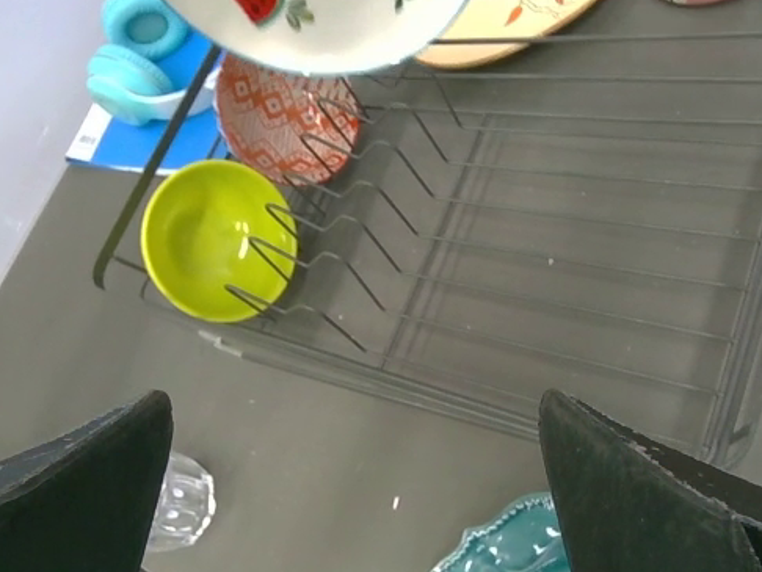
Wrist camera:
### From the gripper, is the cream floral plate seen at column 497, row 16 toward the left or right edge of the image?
Right.

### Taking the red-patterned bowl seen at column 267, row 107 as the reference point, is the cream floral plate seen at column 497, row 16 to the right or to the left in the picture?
Right.

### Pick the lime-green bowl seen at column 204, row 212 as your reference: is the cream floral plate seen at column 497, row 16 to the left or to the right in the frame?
Right.

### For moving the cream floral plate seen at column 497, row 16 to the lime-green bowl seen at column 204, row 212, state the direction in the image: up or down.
Down.

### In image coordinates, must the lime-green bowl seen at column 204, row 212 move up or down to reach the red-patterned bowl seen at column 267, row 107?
Up.

